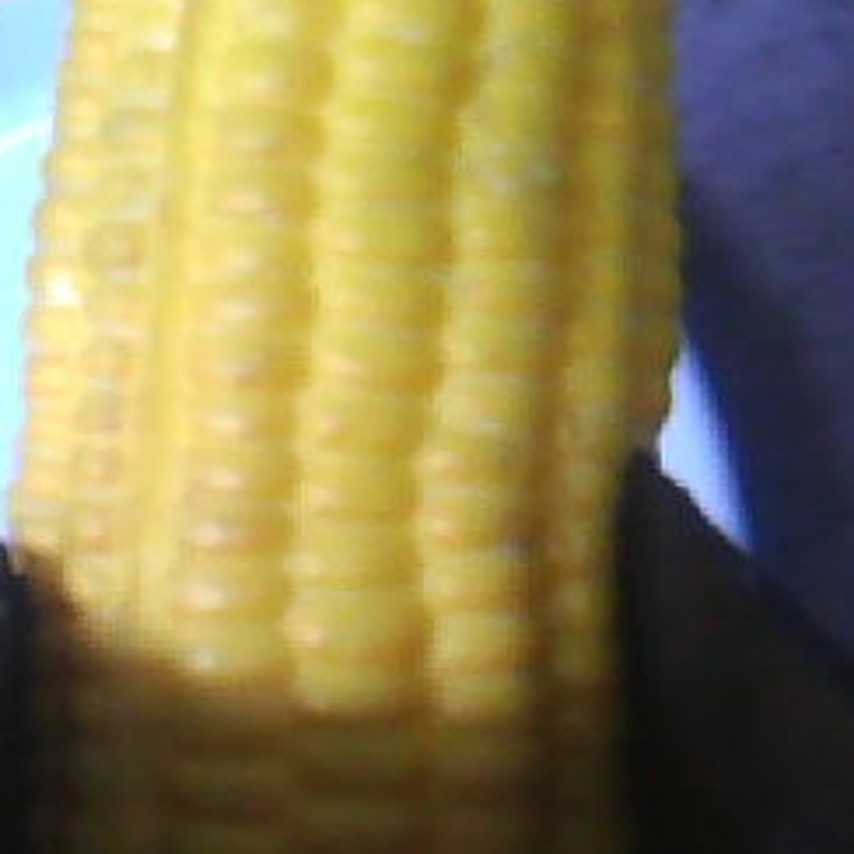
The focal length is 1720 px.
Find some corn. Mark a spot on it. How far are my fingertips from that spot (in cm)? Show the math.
Where the fingertips would meet: at (345, 659), depth ≈ 11.7 cm
Corn: at (355, 271), depth ≈ 10.0 cm
Forward = object depth − fingertip depth = 10.0 − 11.7 = -1.7 cm
Right of the fingertips ≈ 0.0 cm
Down from the fingertips ≈ -2.7 cm
Distance = √(forward² + right² + down²) = √((-1.7)² + 0.0² + (-2.7)²) = 3.2 cm
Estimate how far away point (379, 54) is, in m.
0.102
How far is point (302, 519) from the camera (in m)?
0.097
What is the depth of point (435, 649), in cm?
9.9
